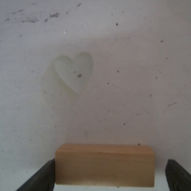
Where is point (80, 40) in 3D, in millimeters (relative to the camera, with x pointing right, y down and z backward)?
(-12, -44, -107)

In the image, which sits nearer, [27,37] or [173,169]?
[173,169]

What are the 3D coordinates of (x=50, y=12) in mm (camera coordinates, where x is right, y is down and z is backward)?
(-38, -67, -112)

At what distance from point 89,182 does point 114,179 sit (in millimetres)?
19

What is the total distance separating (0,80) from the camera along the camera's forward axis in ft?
0.393

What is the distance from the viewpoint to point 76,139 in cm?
10.8

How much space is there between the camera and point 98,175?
0.091m

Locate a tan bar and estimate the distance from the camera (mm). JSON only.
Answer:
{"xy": [104, 164], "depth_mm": 90}

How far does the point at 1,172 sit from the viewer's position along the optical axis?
0.393ft

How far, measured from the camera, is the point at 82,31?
0.107 m

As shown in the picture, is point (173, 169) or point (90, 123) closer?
point (173, 169)

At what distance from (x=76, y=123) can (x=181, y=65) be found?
0.332ft

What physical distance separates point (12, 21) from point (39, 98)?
67mm

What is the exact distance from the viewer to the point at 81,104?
0.107 m

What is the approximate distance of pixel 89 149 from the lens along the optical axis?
96 millimetres

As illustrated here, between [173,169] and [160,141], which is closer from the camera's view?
[173,169]

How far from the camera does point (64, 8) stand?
0.110m

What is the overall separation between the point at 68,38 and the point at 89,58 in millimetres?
25
